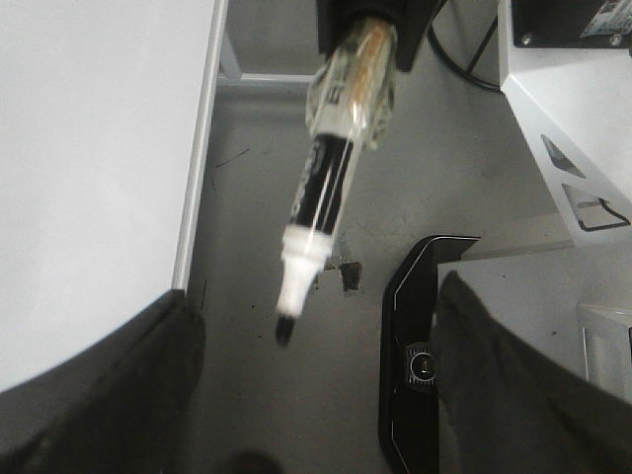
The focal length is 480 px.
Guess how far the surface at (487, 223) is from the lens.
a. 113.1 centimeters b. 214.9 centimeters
a.
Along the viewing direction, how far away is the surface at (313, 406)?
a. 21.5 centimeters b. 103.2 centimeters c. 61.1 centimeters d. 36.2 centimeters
b.
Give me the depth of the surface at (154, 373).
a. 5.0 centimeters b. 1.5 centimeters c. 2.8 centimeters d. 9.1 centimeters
d.
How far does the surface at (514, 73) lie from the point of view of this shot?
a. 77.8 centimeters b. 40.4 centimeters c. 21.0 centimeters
b.
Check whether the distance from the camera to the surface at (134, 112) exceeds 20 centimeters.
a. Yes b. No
a.
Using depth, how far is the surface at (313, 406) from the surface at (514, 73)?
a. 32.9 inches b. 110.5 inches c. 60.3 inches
a.
